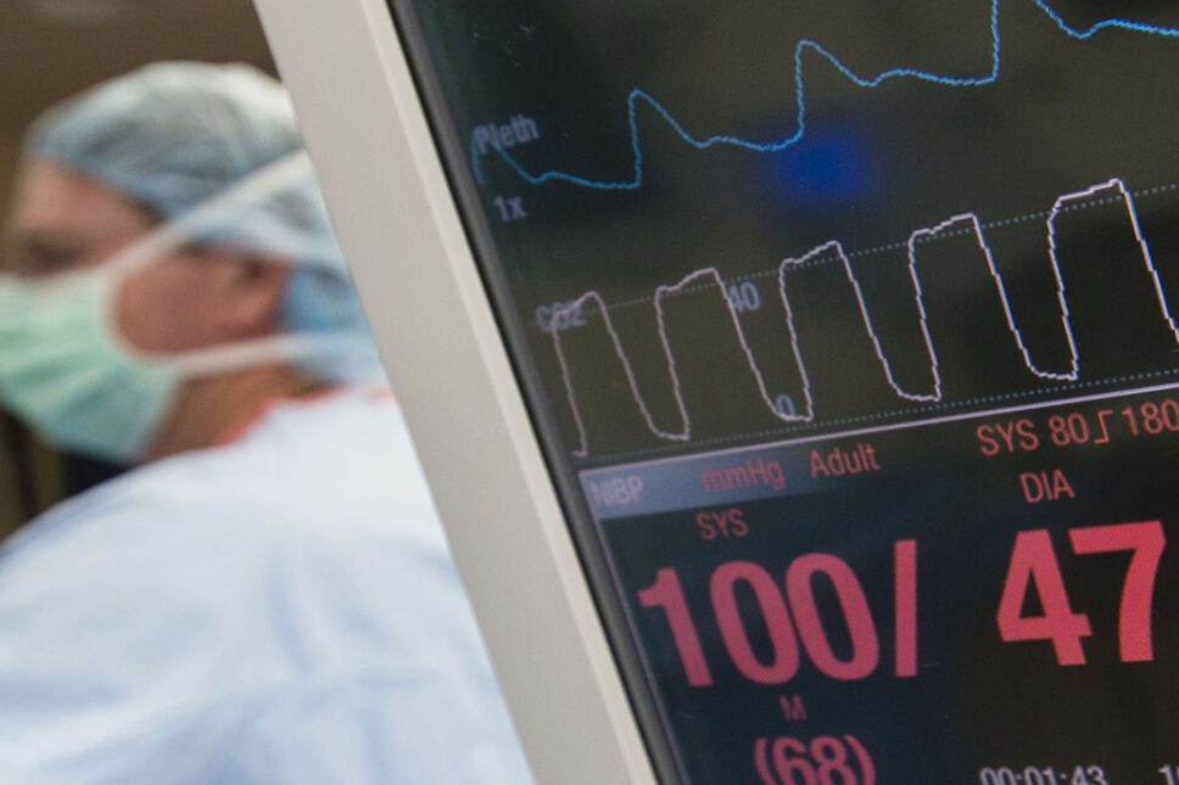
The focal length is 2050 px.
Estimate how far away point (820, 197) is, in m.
0.445
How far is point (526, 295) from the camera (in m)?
0.483
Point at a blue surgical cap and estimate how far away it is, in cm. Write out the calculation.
Pixel: (199, 164)
Opposite edges: (109, 83), (376, 357)
Size in pixels = sqrt((376 - 109)^2 + (357 - 83)^2) = 383 px
Actual size ≈ 19.8 cm
Distance = focal length * actual size / size in pixels = 2050 * 19.8 / 383 = 106.0 cm
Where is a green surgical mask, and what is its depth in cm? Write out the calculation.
Pixel: (87, 345)
Opposite edges: (3, 404), (311, 170)
Size in pixels = sqrt((311 - 3)^2 + (404 - 170)^2) = 387 px
Actual size ≈ 20.3 cm
Distance = focal length * actual size / size in pixels = 2050 * 20.3 / 387 = 107.5 cm
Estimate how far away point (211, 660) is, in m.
0.848
